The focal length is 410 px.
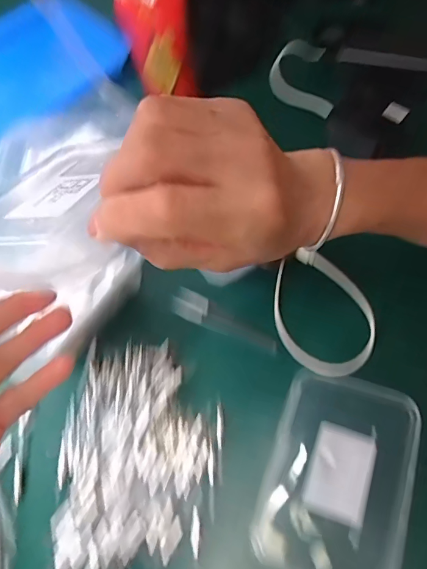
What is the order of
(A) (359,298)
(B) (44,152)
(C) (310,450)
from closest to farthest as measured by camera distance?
(C) (310,450) → (A) (359,298) → (B) (44,152)

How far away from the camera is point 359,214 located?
0.25 metres

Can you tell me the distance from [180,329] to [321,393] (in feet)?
0.51

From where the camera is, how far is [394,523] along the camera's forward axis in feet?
1.04

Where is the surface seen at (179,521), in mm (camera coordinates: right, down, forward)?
(-28, 207, 338)

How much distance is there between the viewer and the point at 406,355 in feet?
1.40

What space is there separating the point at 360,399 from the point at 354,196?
0.22m

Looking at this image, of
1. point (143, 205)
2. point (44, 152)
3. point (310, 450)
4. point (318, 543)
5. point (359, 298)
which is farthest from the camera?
point (44, 152)

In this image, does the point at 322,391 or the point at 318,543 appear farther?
the point at 322,391

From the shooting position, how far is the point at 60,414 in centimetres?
40.4

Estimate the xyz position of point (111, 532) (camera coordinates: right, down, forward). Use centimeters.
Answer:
(-8.5, 21.3, 33.6)

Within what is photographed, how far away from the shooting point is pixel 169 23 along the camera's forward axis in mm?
448

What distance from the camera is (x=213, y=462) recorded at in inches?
14.05

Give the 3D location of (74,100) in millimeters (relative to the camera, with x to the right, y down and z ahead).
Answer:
(-164, -219, 531)

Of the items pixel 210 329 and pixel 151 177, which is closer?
pixel 151 177

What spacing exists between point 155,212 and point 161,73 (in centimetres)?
39.8

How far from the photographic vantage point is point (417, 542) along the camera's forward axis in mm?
362

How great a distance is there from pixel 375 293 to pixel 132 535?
0.33m

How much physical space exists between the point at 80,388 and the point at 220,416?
5.60 inches

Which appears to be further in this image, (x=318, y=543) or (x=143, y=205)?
(x=318, y=543)

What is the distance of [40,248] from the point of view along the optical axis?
0.22 m

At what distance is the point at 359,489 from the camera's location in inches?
12.99

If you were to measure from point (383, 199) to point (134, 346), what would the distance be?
27.7 cm
